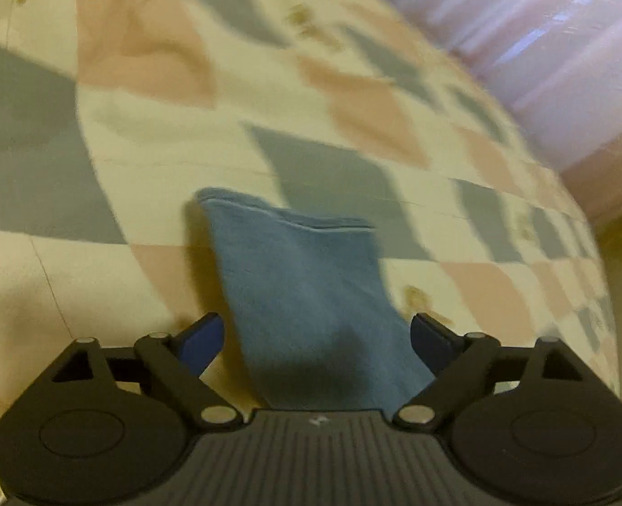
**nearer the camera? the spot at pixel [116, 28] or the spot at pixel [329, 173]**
the spot at pixel [116, 28]

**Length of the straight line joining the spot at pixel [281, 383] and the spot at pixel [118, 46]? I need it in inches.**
10.4 inches

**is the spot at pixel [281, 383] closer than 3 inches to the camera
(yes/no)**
no

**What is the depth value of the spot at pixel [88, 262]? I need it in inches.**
6.5 inches

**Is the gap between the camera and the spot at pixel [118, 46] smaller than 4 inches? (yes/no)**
no

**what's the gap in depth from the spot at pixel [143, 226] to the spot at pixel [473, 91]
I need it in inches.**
16.5 inches

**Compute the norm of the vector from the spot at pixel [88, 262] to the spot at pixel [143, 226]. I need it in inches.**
1.7 inches

